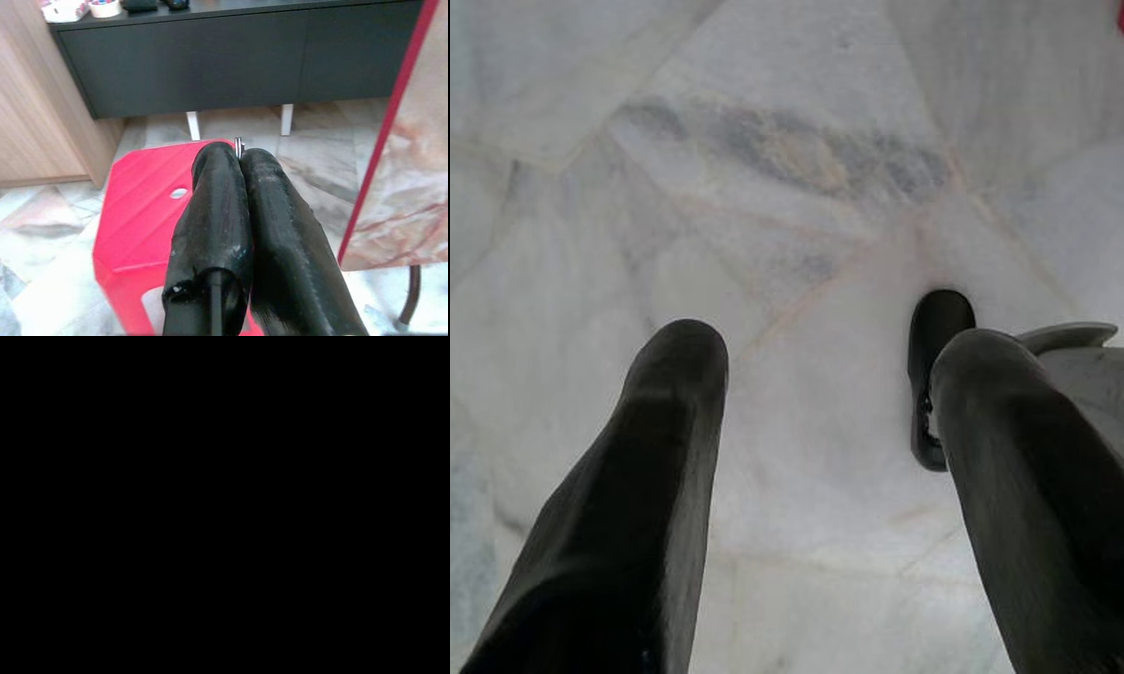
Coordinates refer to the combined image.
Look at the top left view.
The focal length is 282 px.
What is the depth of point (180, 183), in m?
0.498
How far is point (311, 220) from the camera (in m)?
0.062
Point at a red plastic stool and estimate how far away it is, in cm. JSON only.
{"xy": [150, 218], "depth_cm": 44.5}
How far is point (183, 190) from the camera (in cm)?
48.7
